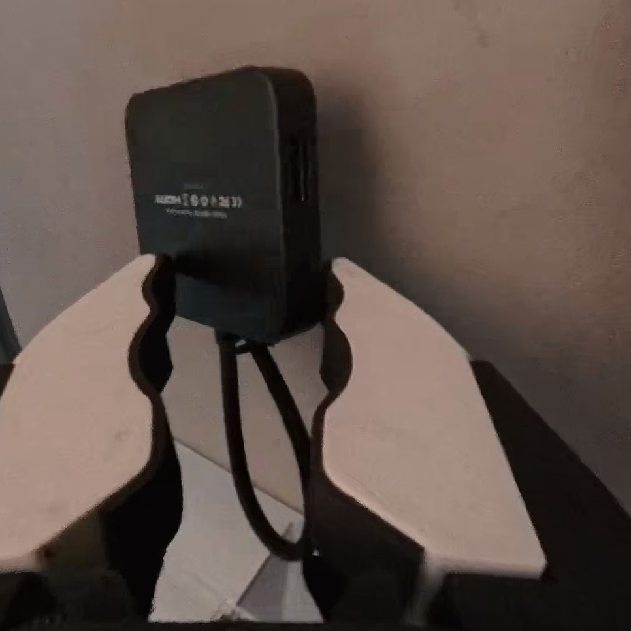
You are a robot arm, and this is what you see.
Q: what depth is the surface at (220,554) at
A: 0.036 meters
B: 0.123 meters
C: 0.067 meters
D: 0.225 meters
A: D: 0.225 meters
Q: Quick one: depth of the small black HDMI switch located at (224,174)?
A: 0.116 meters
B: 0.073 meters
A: A: 0.116 meters
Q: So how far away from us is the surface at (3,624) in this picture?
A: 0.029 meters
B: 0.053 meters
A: B: 0.053 meters
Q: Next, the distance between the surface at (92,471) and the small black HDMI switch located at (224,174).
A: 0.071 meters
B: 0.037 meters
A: A: 0.071 meters
